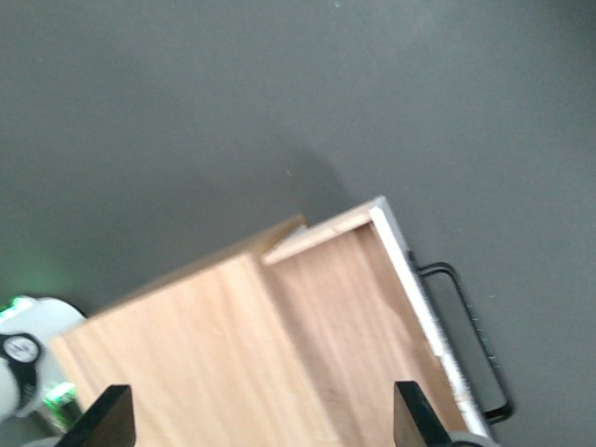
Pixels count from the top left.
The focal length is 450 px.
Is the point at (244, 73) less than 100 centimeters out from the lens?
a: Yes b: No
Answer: a
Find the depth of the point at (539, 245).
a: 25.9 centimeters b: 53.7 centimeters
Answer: b
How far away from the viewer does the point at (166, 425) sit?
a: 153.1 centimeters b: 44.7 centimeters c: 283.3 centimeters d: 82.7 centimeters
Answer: b
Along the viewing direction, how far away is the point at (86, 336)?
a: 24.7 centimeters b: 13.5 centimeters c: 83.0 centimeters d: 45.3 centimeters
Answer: d
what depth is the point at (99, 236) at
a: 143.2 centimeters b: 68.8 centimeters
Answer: b
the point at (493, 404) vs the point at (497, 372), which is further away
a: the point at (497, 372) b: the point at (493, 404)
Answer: b
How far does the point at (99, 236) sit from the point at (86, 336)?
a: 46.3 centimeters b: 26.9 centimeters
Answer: b
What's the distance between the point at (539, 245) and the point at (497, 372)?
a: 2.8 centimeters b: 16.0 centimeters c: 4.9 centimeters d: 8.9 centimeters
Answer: b
